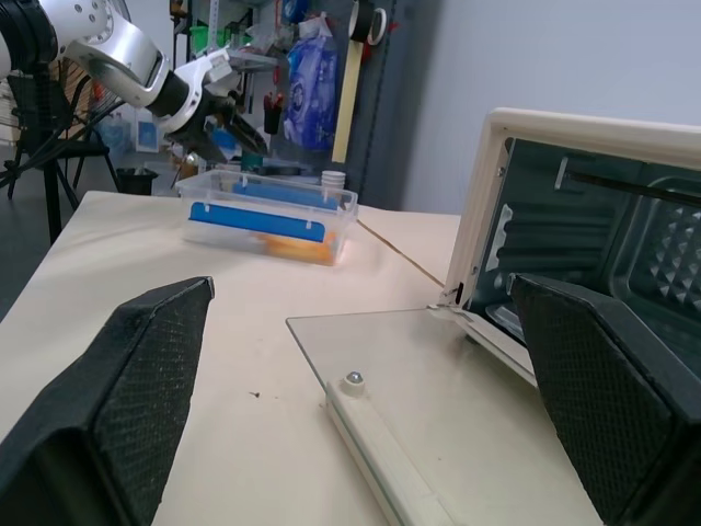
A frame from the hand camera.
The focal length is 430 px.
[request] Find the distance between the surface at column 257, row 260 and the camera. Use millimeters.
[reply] 483 millimetres
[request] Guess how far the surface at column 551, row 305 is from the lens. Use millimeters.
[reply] 85 millimetres
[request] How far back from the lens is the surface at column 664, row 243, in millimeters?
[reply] 401 millimetres
